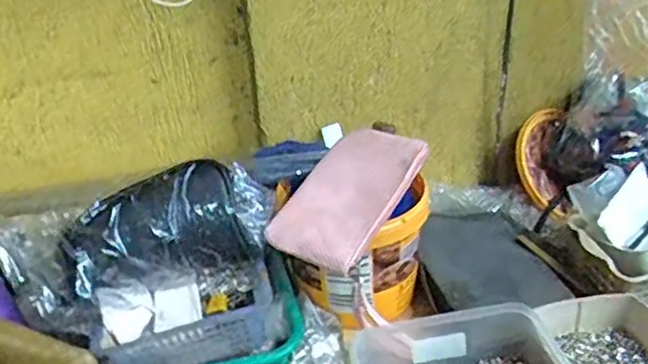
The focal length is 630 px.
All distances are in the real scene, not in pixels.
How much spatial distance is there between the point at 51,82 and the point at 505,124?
617 millimetres

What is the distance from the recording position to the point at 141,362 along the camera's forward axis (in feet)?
1.979

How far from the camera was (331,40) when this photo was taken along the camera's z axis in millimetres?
783

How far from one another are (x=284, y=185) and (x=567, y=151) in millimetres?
410

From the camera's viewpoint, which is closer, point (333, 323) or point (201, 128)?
point (333, 323)

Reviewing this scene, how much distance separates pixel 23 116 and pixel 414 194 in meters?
0.489

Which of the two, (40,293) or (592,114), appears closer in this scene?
(40,293)

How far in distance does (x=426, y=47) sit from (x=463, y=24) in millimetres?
54

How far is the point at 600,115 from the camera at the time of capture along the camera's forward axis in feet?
2.818

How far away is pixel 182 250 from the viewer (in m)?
0.642

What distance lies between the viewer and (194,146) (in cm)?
85.3

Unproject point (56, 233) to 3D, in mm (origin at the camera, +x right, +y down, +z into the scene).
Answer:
(-266, 51, 635)

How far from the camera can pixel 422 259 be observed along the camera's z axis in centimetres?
78.3

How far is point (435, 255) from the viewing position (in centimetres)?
78.2

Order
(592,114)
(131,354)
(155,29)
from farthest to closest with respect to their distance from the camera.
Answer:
(592,114), (155,29), (131,354)

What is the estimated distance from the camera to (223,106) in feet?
2.734

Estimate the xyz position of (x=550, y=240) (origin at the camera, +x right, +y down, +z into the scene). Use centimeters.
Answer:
(30.5, 7.8, 83.6)

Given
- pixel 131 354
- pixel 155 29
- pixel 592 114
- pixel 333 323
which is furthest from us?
pixel 592 114

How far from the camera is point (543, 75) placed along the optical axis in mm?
913

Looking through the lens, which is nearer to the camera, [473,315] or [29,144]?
[473,315]

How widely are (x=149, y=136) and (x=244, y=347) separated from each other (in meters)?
0.337

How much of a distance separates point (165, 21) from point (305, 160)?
9.40 inches

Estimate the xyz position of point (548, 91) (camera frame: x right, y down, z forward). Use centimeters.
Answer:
(33.0, -13.3, 92.1)
